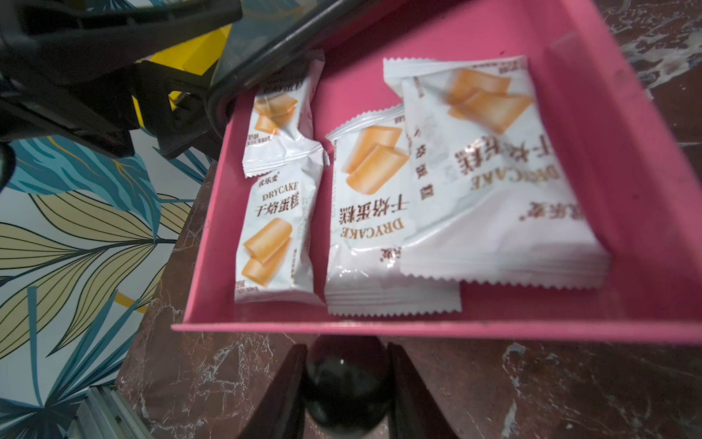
Range to the cookies at (365,212)? Measure in centimeters. Round it. Answer: 11 cm.
I need to know which is nearer the camera, the pink drawer at (627,190) or the point at (135,197). Answer: The pink drawer at (627,190).
farther from camera: the point at (316,116) than the point at (256,352)? Answer: No.
How far into the scene is the point at (137,57), counting from the camera? Measure in centimeters. Round it. Answer: 11 cm.
